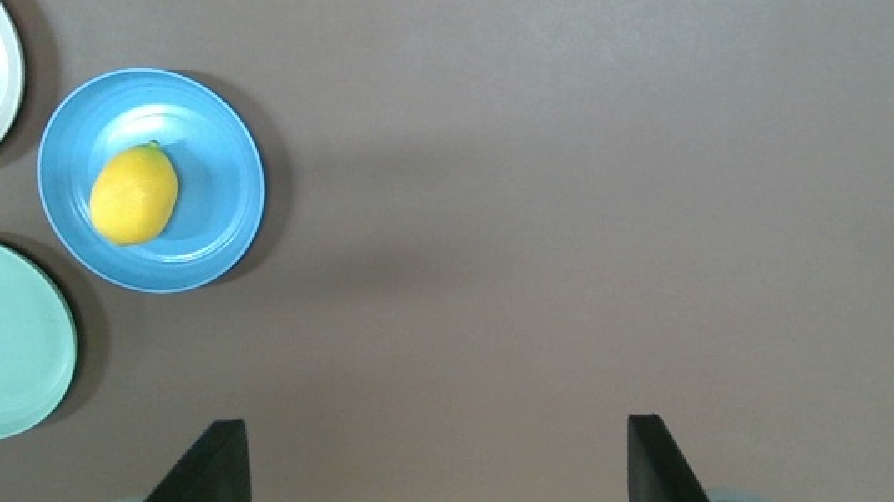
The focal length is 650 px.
**Question:** Compare the lemon and the blue plate at (124, 109). Which is longer in real life?
Options: the blue plate | the lemon
**Answer:** the blue plate

**Question:** Which is it in the photo: is the lemon up or down from the blue plate at (124, 109)?
Options: down | up
**Answer:** down

